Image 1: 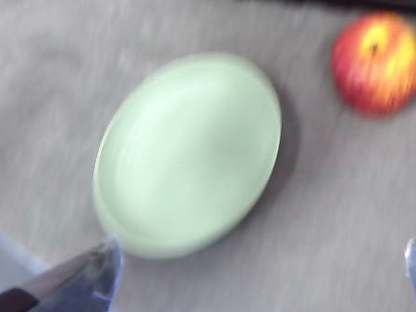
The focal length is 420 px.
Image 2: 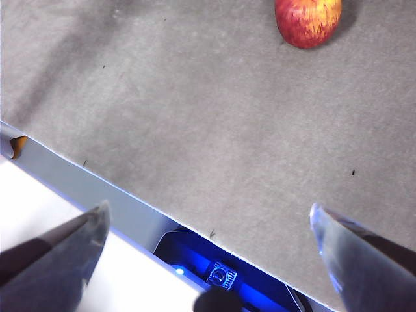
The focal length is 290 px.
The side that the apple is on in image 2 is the right.
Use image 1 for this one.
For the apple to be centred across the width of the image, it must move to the left.
